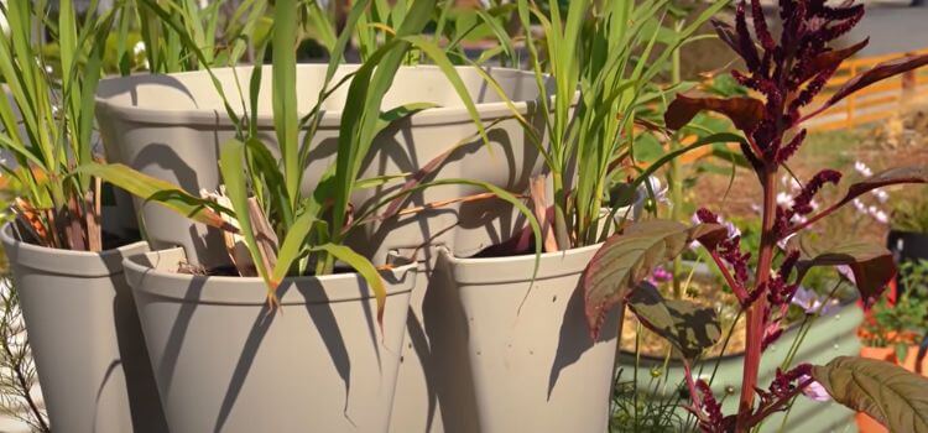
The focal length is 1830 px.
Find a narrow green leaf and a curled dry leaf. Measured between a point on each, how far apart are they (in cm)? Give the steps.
Narrow green leaf: at (157, 193), depth ~ 120.6 cm
Curled dry leaf: at (720, 105), depth ~ 120.1 cm
Difference in the image plane ~ 37.5 cm
Depth difference = 120.6 - 120.1 = 0.5 cm
Distance = sqrt(difference in the image plane**2 + depth difference**2) = sqrt(37.5**2 + 0.5**2) = 37.5 cm
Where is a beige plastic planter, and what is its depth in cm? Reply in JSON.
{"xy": [201, 124], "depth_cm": 125.5}
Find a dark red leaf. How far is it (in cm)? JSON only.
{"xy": [851, 256], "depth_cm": 126.0}
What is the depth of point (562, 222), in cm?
130.1
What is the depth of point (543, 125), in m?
1.320
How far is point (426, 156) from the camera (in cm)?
126.2
